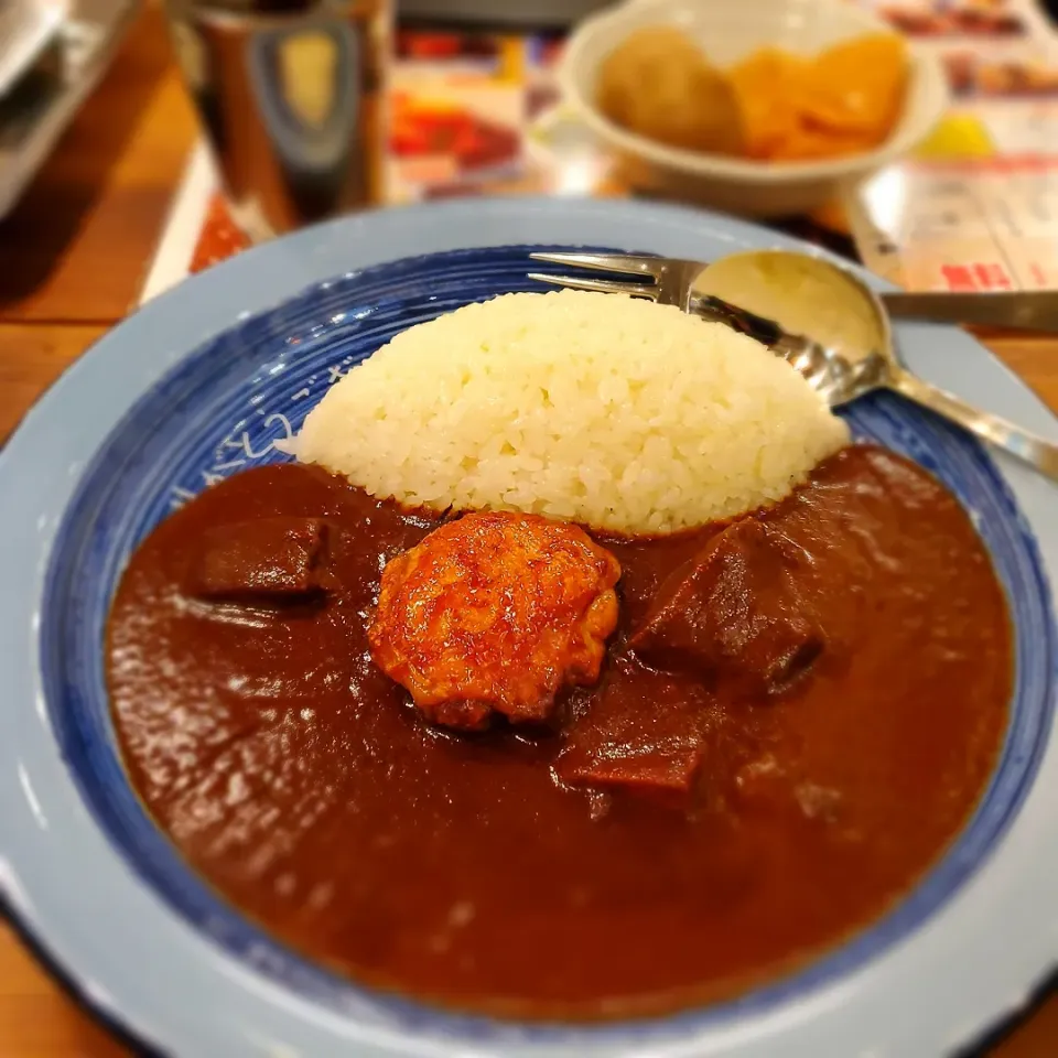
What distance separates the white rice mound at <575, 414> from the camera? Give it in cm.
about 38.0 cm
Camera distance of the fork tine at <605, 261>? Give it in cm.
about 39.8 cm
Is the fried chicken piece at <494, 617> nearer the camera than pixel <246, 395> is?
yep
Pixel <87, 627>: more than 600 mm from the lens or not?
nope
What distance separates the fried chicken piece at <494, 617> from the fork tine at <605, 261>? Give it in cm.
about 11.7 cm
